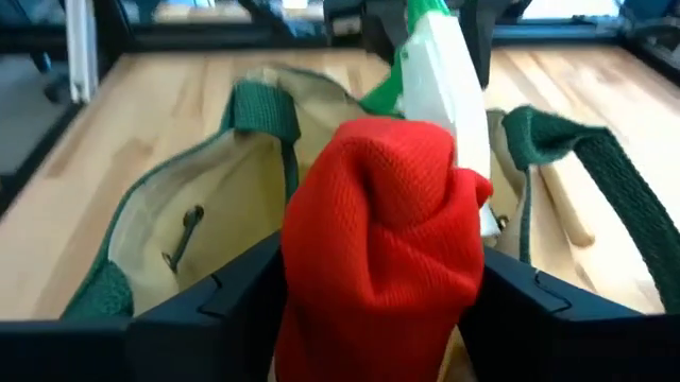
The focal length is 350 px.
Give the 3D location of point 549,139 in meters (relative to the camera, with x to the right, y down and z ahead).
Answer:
(0.073, -0.017, 0.118)

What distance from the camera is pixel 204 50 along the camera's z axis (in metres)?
0.477

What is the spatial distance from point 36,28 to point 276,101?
0.544 m

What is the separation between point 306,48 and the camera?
18.96 inches

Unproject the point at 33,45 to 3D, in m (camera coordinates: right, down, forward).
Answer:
(-0.412, -0.193, 0.463)

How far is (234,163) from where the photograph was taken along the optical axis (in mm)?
141

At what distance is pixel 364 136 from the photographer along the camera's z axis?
6.9 cm

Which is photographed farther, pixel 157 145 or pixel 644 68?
pixel 644 68

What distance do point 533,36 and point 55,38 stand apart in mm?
676

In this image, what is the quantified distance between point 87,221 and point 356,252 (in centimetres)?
29.2

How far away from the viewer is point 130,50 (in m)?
0.466

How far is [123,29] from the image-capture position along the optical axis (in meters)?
0.447

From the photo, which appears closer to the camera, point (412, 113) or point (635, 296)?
point (412, 113)

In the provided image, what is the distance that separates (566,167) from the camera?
33.0 centimetres

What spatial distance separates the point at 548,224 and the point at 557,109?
0.187 meters

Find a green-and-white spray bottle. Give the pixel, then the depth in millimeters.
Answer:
[436, 64], 101 millimeters

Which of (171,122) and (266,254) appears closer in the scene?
(266,254)

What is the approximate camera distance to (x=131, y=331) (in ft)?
0.116
